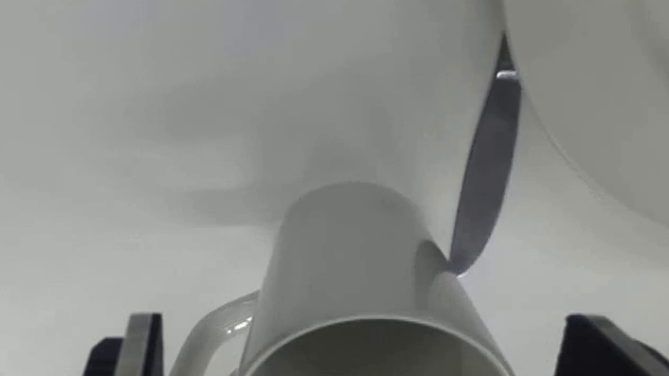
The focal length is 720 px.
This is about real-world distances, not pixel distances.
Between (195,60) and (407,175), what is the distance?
96 millimetres

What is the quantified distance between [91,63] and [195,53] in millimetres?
41

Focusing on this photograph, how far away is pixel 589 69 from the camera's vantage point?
0.266 meters

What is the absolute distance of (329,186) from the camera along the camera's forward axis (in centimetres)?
30.4

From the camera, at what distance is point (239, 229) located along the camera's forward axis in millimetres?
310

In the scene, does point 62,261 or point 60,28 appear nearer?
point 60,28

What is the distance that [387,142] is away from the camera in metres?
0.296

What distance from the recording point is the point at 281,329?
21.0cm

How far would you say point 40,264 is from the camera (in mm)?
313

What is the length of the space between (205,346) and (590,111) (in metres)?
0.160

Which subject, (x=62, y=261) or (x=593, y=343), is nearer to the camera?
(x=593, y=343)

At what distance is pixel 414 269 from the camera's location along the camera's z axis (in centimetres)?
23.6

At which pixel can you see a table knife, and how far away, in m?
(488,178), 0.305 m

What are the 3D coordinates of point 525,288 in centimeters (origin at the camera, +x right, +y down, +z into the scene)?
(8.1, 4.5, 33.2)

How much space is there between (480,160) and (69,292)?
19.0cm

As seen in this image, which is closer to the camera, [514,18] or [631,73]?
[514,18]

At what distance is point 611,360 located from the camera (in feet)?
0.483

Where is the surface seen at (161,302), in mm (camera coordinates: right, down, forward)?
(-80, 53, 326)
